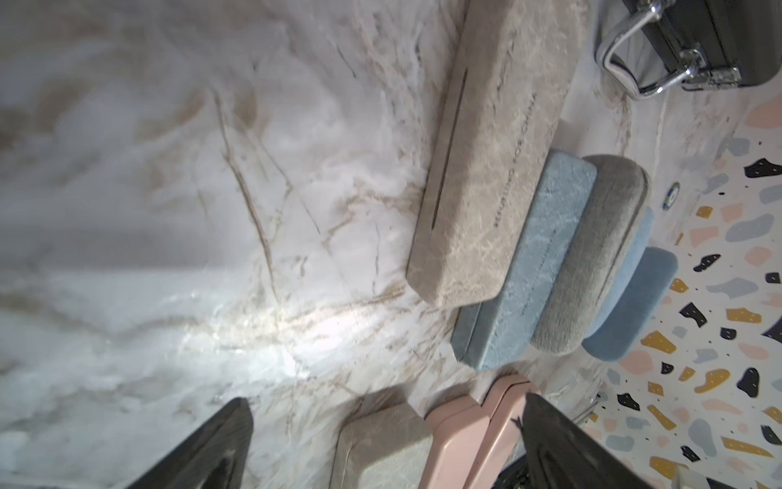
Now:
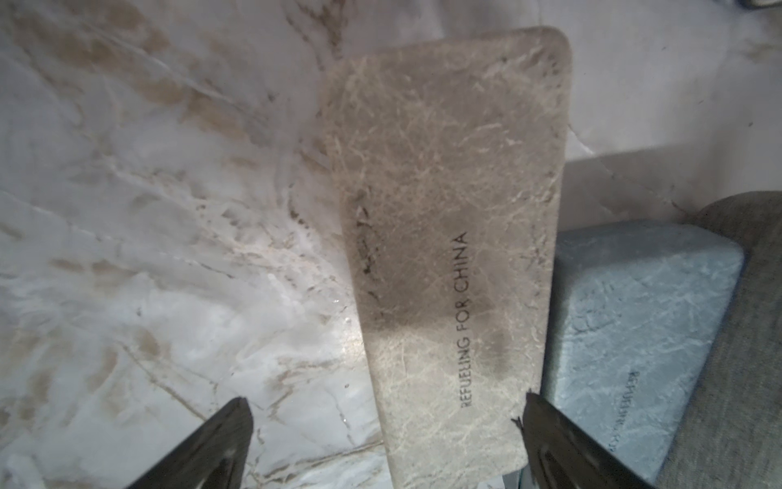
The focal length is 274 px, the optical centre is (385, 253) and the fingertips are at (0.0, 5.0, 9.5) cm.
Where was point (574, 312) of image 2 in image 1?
[549, 176]
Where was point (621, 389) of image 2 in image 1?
[548, 241]
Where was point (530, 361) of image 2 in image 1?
[526, 203]
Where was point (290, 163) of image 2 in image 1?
[431, 6]
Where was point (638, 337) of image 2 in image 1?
[562, 206]
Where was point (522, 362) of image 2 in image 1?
[524, 202]
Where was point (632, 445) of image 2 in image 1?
[539, 287]
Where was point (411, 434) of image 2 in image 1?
[467, 238]
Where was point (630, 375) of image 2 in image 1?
[553, 232]
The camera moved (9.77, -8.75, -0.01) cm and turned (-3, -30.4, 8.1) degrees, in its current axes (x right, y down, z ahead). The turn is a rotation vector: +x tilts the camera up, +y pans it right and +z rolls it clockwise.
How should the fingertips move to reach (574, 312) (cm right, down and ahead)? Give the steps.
Match in image 1: (549, 176)
Lens distortion: small
With the camera's turn undone = (549, 176) rotated by (3, 30.4, -8.1) degrees = (865, 37)
Shift in x = 865 - 574 = 291 px
Pixels from centre = 865 - 385 = 480 px
Depth = (focal length * move right - pixels from centre * move ahead) / shift = (274 * 9.77 - 480 * (-0.01)) / 291 = (2676.98 - (-4.8)) / 291 = 2681.78 / 291 = 9.2 cm
Right of the camera ~ 6.3 cm
Down from the camera ~ 1.8 cm
From the fingertips = (right, down, depth) - fingertips = (6.3, 1.8, 9.2) - (0.0, 5.0, 9.5) = (6.3, -3.2, -0.3) cm
Would closing now pinch that exact spot? no
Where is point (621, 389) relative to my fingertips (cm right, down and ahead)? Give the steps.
Match in image 1: (548, 241)
Lens distortion: small
With the camera's turn undone = (548, 241) rotated by (3, 30.4, -8.1) degrees = (876, 154)
Shift in x = 876 - 621 = 255 px
Pixels from centre = 876 - 385 = 491 px
Depth = (focal length * move right - pixels from centre * move ahead) / shift = (274 * 9.77 - 491 * (-0.01)) / 255 = (2676.98 - (-4.91)) / 255 = 2681.89 / 255 = 10.5 cm
Right of the camera ~ 9.0 cm
Down from the camera ~ 4.8 cm
From the fingertips = (right, down, depth) - fingertips = (9.0, 4.8, 10.5) - (0.0, 5.0, 9.5) = (9.0, -0.2, 1.0) cm
Would closing now pinch that exact spot? no
